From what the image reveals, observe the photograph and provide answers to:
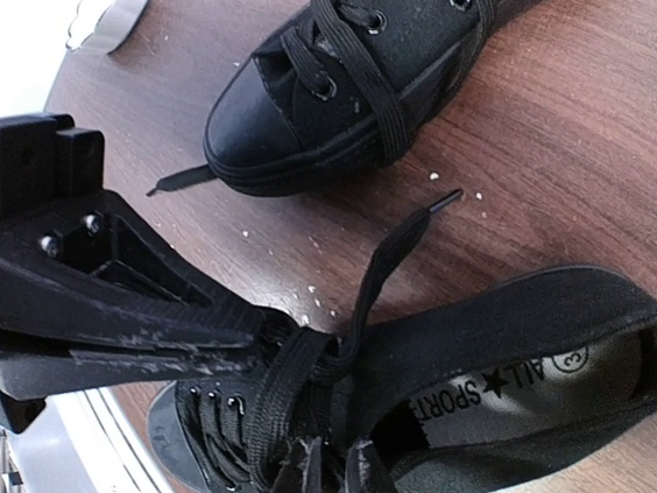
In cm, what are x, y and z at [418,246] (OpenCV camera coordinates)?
(3.8, 0.0, 16.4)

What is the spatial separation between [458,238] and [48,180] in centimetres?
15.3

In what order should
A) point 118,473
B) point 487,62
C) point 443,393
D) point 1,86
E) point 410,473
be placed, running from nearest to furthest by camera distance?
1. point 410,473
2. point 443,393
3. point 487,62
4. point 118,473
5. point 1,86

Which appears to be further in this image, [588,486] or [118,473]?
[118,473]

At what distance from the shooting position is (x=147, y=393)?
0.865 feet

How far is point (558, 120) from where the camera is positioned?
5.30 inches

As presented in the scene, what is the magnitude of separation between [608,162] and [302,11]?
15.0cm

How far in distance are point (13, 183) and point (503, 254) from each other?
171mm

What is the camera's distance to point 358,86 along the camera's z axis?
13.7 cm

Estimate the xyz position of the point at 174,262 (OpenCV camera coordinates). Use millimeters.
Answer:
(-47, 5, 114)

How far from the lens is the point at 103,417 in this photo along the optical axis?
0.303 meters

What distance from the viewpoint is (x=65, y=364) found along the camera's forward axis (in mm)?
86

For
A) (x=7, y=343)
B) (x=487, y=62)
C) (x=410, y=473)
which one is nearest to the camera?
(x=7, y=343)

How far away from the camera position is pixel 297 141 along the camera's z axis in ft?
0.499

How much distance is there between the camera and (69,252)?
0.315ft

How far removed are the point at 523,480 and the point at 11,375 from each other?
151mm

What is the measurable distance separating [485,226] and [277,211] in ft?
0.350

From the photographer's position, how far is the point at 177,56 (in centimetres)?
28.5

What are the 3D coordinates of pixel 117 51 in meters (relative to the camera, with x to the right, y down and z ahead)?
(-0.239, -0.219, 0.365)

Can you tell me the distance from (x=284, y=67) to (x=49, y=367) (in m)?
0.144

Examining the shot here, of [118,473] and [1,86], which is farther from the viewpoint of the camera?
[1,86]

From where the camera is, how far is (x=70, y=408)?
345 millimetres

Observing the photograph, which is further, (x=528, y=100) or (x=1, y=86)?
(x=1, y=86)
